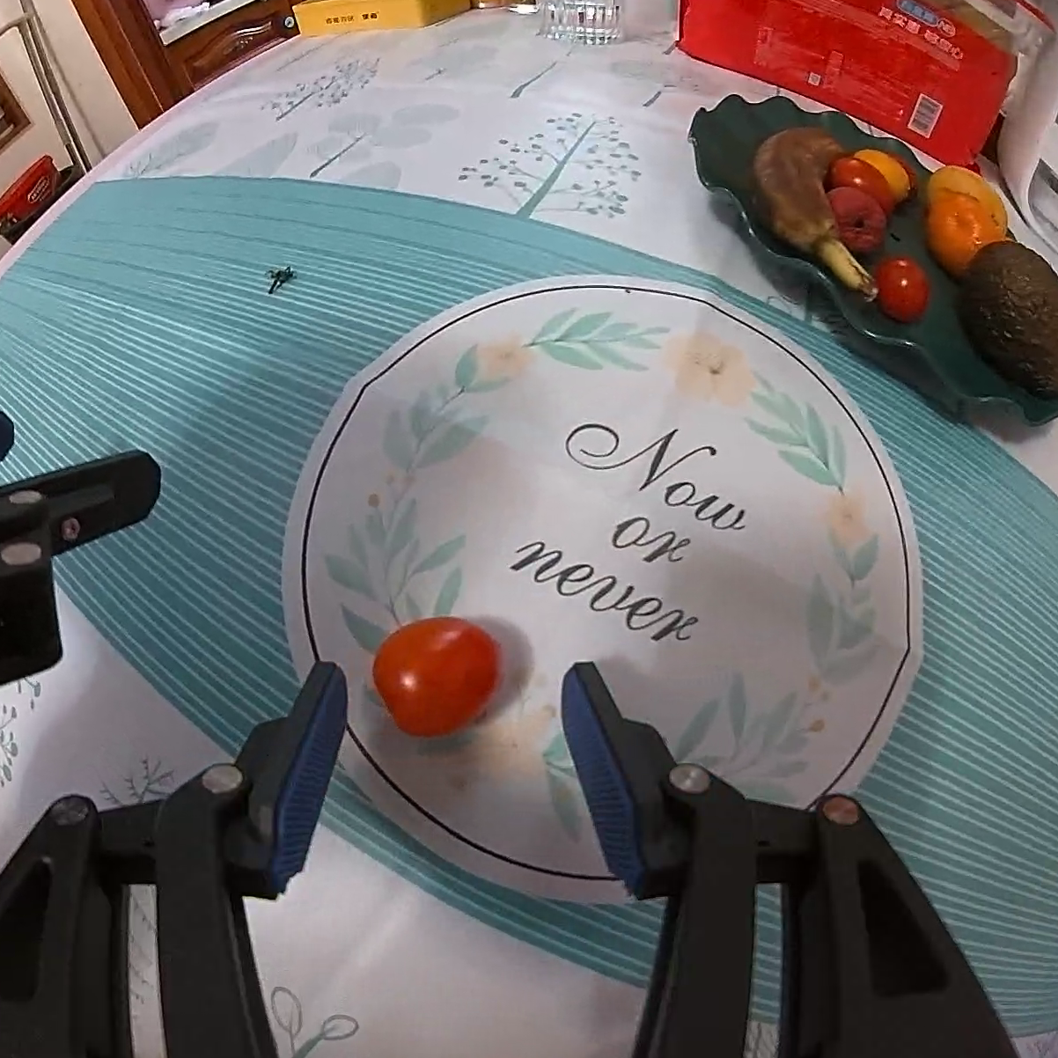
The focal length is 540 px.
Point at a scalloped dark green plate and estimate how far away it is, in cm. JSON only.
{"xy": [723, 128], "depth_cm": 18.7}
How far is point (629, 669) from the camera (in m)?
0.13
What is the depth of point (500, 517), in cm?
15.0
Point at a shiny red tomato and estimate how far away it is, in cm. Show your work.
Pixel: (439, 669)
Endpoints: (373, 676), (497, 676)
Apparent size = 497 - 373 = 124 px
Actual size ≈ 2.8 cm
Depth = focal length · actual size / apparent size = 540 · 2.8 / 124 = 12.2 cm
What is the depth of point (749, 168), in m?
0.17
